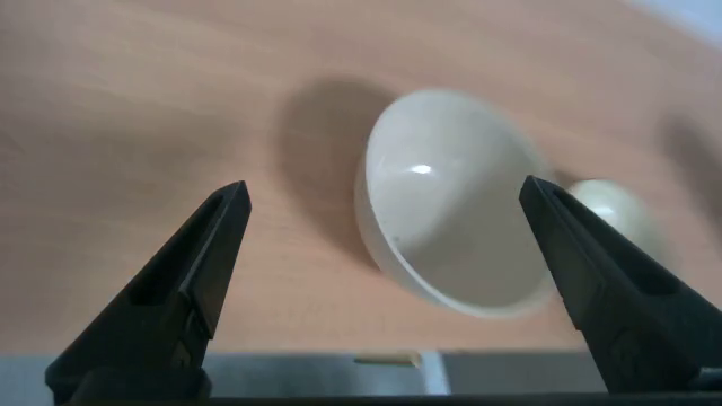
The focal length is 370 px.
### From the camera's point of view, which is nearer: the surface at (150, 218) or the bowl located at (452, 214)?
The surface at (150, 218)

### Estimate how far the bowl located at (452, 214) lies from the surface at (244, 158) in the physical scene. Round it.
About 0.17 m

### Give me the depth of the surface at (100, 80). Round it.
About 0.24 m

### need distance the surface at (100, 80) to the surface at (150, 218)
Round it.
About 0.10 m

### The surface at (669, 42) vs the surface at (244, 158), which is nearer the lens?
The surface at (244, 158)

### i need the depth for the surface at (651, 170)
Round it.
About 0.48 m

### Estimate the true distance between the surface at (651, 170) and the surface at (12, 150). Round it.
About 0.64 m

